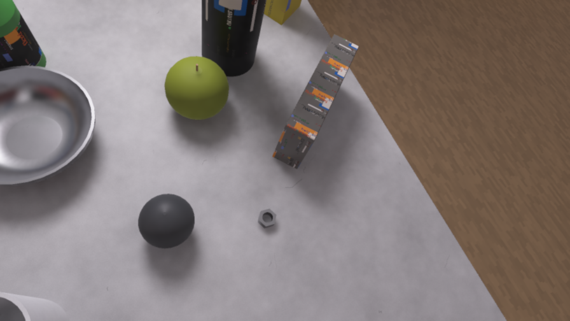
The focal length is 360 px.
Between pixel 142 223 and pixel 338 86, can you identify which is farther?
pixel 338 86

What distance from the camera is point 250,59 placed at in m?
0.492

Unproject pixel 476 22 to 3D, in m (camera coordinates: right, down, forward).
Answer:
(1.153, -0.831, 2.149)

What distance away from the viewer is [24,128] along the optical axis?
16.08 inches

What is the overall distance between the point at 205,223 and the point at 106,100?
0.203 m

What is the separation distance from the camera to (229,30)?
0.422 meters

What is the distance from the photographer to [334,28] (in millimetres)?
1877

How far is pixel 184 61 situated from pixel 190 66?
13 millimetres

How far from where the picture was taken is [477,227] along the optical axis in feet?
5.129

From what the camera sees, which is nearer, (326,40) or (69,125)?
(69,125)

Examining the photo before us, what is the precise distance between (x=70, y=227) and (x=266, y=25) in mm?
388

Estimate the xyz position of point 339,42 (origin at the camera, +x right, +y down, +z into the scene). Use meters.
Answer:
(0.070, -0.152, 0.458)

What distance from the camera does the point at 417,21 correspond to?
204.2cm

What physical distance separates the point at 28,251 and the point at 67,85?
18.8 centimetres

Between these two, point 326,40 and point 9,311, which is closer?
point 9,311

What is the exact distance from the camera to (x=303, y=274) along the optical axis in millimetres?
411

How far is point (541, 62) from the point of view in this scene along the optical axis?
212.4 centimetres

